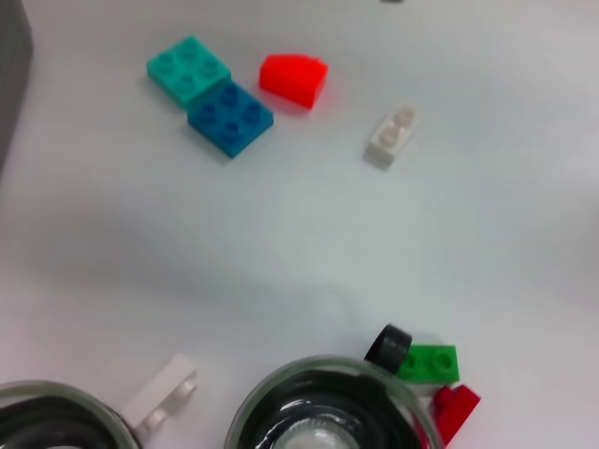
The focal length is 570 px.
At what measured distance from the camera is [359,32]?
1.100 feet

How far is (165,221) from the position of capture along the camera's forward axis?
10.68 inches

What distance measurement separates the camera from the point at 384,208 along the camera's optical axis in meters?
0.29

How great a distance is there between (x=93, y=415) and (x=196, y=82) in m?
0.17

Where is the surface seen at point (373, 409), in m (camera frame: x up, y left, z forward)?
(-0.065, -0.029, 0.207)

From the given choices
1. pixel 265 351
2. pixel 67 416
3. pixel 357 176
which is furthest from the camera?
pixel 357 176

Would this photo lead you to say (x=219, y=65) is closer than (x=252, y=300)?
No

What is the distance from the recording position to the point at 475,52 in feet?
1.10

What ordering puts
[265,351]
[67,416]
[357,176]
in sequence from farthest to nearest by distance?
[357,176], [265,351], [67,416]

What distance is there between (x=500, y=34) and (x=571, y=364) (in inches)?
7.77

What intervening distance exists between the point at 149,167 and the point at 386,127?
0.402ft

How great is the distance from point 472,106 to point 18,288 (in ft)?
0.81

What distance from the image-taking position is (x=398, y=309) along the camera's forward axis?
0.865 ft

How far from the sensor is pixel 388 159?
0.29m

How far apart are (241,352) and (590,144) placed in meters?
0.22

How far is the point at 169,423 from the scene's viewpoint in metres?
0.23

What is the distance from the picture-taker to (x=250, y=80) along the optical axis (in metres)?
0.31

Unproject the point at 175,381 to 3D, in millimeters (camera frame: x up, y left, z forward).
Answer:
(-61, 47, 230)

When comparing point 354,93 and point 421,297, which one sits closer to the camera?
point 421,297

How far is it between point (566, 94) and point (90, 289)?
0.28 meters

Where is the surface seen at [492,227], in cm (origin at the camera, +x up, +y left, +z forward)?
(0.0, -10.0, 28.7)

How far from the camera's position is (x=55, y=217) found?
267 millimetres
